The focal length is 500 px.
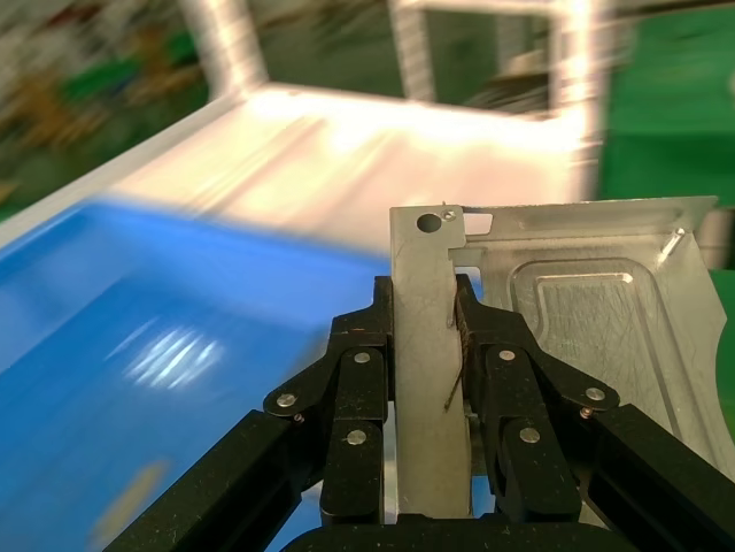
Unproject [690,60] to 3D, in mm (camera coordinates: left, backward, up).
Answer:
(-984, -1473, 656)

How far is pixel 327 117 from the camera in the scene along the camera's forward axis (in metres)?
0.685

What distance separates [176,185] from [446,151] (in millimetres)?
349

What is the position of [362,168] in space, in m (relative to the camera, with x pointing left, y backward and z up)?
(0.005, -0.587, 0.125)

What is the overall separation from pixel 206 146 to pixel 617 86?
1.288 metres

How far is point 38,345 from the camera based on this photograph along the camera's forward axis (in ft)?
1.352

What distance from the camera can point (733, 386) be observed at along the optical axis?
0.561 meters

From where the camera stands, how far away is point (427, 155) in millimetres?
581

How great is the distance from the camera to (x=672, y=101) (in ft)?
4.302

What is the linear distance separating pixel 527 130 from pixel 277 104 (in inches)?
14.59

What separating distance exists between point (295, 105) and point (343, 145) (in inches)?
5.65

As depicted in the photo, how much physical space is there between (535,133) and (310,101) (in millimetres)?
325

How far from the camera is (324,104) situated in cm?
70.7

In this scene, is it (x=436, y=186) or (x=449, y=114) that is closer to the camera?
(x=436, y=186)

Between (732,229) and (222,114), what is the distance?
134.7cm

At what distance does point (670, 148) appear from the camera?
1257 mm

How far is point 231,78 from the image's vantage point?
0.764m

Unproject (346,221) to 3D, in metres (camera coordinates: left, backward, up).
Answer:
(0.021, -0.522, 0.057)

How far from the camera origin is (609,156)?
4.499ft
